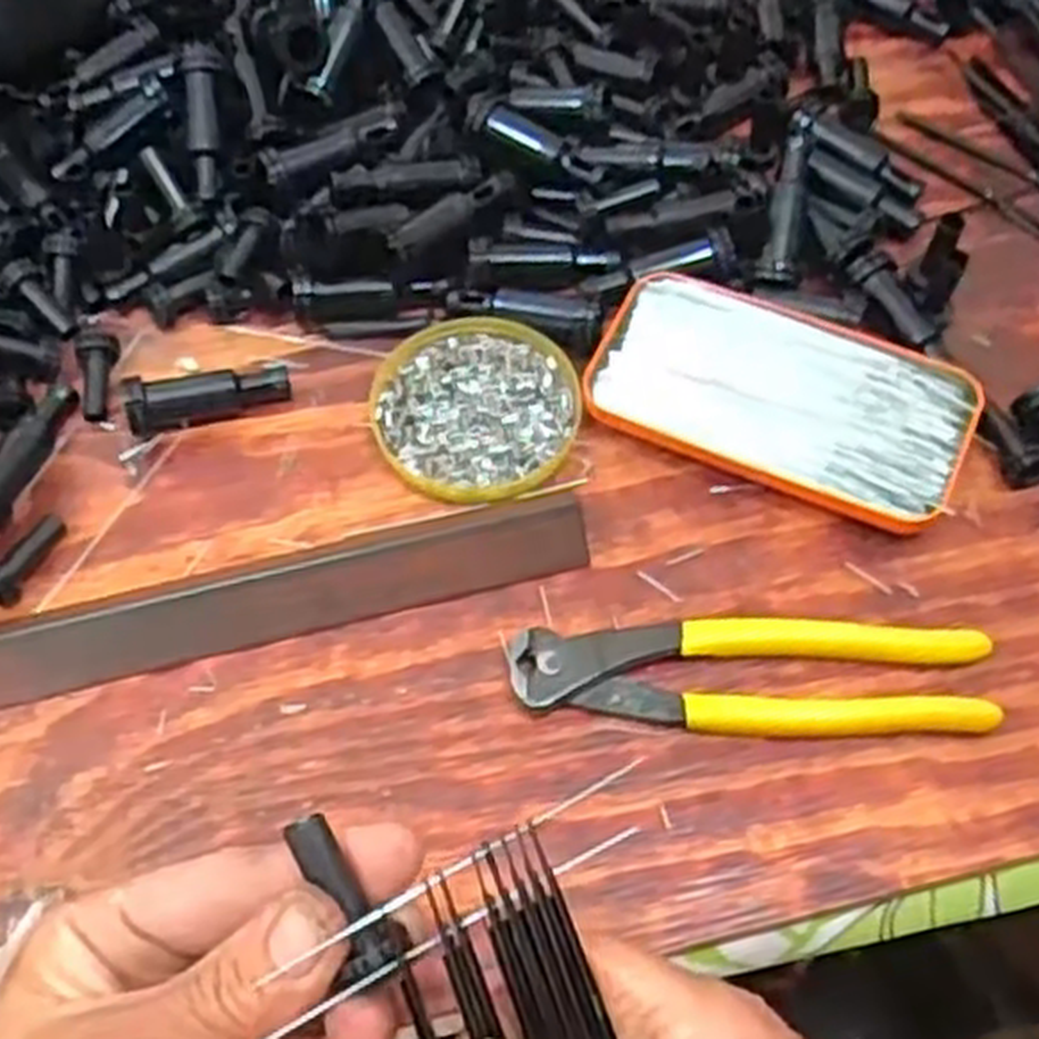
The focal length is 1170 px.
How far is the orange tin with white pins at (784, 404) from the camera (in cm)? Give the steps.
Opposite edges: (606, 328), (964, 463)
Actual size across the line of sight ~ 15.2 cm
Apparent size = sqrt((964 - 606)**2 + (463 - 328)**2) = 383 px
Depth = focal length * actual size / apparent size = 1170 * 15.2 / 383 = 46.4 cm
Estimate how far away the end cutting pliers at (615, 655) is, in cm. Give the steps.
Opposite edges: (505, 655), (988, 655)
Actual size across the line of sight ~ 17.0 cm
Apparent size = 988 - 505 = 483 px
Depth = focal length * actual size / apparent size = 1170 * 17.0 / 483 = 41.2 cm
